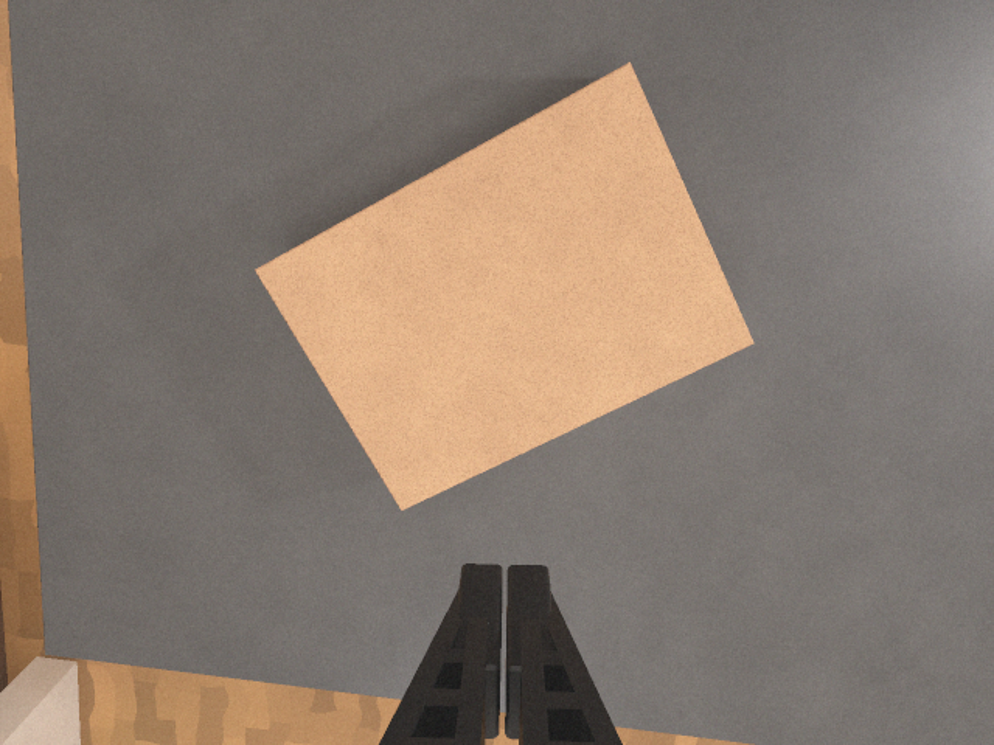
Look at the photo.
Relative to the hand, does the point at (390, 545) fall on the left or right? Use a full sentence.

The point at (390, 545) lies to the gripper's left.

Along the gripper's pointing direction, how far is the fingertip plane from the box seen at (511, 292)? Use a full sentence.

Along where the gripper points, the separation between its tips and the box seen at (511, 292) is 23.9 centimeters.

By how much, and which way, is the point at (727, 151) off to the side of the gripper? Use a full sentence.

To be in line with the point at (727, 151), the fingertips should slide 11.7 centimeters right.

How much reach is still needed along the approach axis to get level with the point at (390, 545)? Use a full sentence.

The approach depth from the fingertips to the point at (390, 545) is about 29.5 centimeters.

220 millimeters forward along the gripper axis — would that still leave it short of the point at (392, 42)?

Yes

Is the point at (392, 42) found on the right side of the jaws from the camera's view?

No

